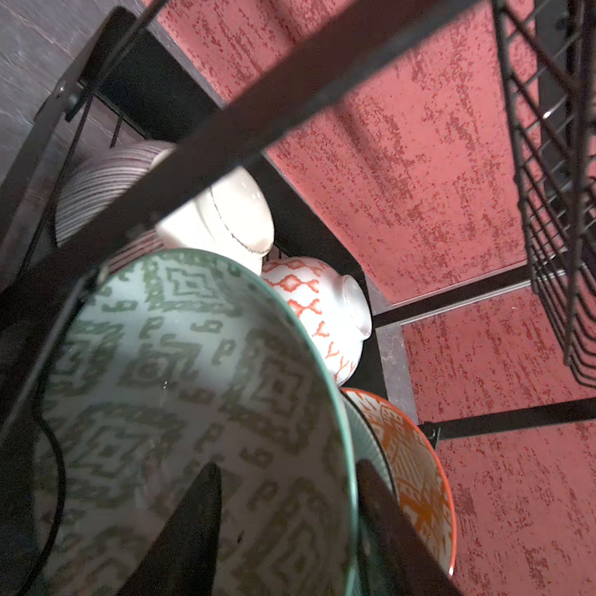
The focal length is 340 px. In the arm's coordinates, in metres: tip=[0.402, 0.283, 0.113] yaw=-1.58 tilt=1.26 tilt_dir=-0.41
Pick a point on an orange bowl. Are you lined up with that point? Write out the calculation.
Orange bowl: at (421, 483)
Where the gripper would land if it went straight down: (98, 502)
Error right in the picture: about 0.117 m
Error up in the picture: about 0.009 m
Picture right, in the arm's axes = (cos(yaw), sin(yaw)) = (cos(-1.58), sin(-1.58)) = (-0.009, -1.000)
Picture up, in the arm's axes = (-sin(yaw), cos(yaw)) = (1.000, -0.009)
Move = error right * picture right + error up * picture up = 0.117 * (-0.009, -1.000) + 0.009 * (1.000, -0.009) = (0.008, -0.117) m
Goal = tip + move = (0.402, 0.283) + (0.008, -0.117) = (0.410, 0.166) m
Length of the move = sqrt(0.008^2 + (-0.117)^2) = 0.117 m
Lined up (within 0.02 m)? 0.117 >= 0.02, so no
